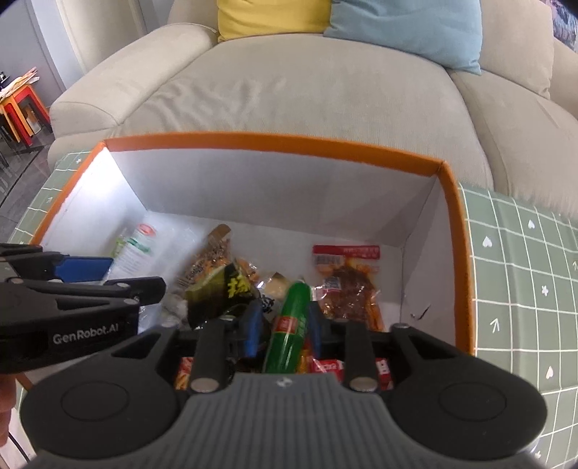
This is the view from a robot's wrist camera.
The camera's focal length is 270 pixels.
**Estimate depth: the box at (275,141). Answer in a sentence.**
The box at (275,141) sits about 0.173m away.

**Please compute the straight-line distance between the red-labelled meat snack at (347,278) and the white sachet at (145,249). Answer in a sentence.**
It comes to 0.163m.

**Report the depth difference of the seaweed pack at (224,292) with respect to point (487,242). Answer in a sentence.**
That's about -0.086m.

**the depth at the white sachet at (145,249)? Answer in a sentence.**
That's 0.190m.

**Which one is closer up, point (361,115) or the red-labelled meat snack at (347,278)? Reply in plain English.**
The red-labelled meat snack at (347,278), by the look of it.

